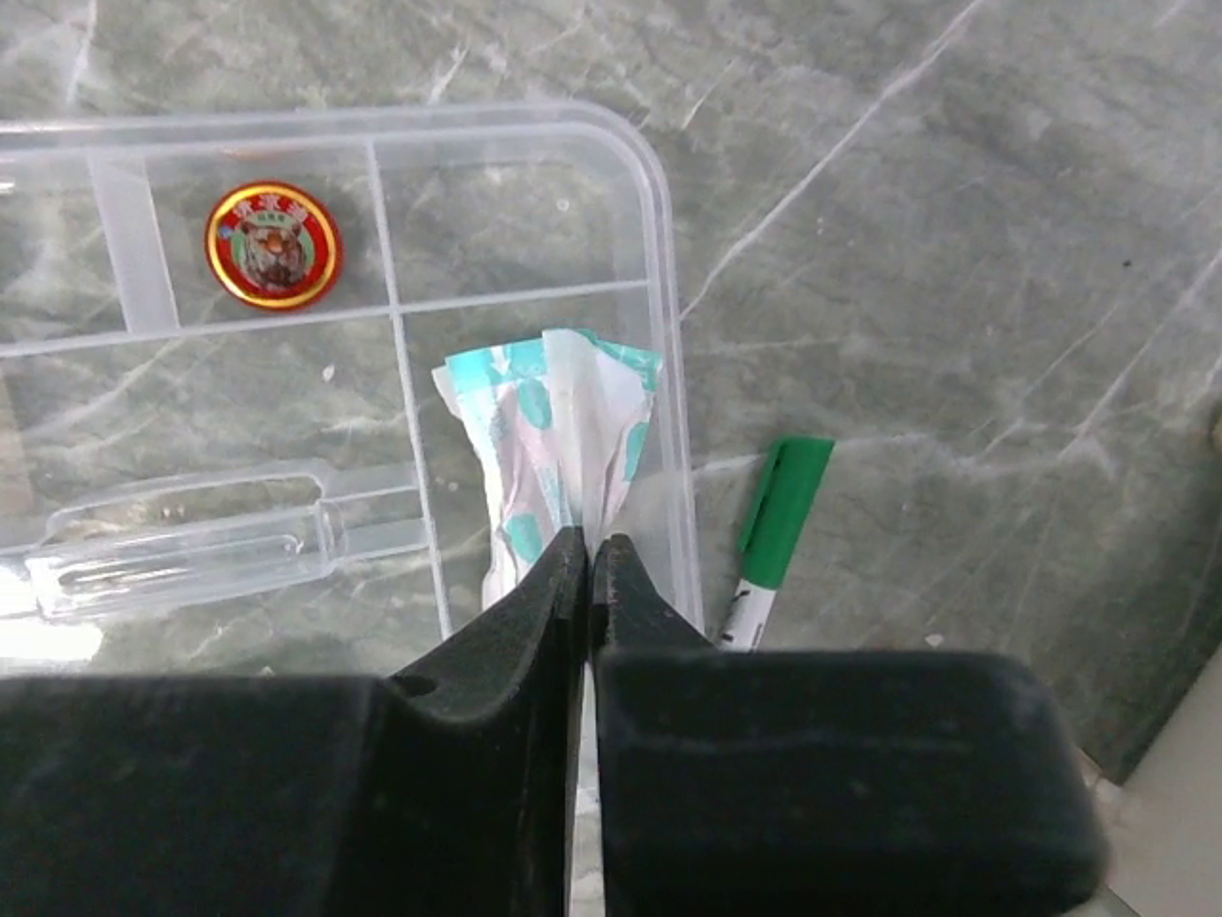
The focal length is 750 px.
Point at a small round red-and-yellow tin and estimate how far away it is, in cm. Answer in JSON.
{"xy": [273, 247], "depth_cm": 15.0}
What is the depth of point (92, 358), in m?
0.153
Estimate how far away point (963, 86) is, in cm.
19.6
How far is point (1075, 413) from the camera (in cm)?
22.6
